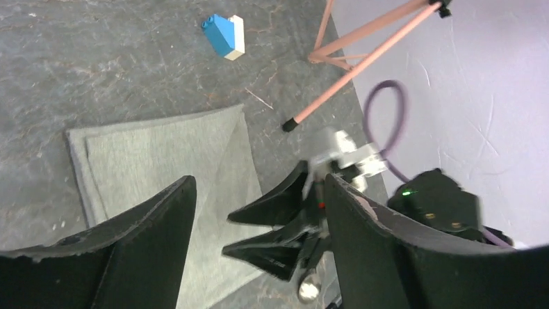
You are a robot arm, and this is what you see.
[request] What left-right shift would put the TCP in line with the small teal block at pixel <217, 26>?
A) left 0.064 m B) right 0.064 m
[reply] A
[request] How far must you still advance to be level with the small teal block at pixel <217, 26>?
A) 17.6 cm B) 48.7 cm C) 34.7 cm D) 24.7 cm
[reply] C
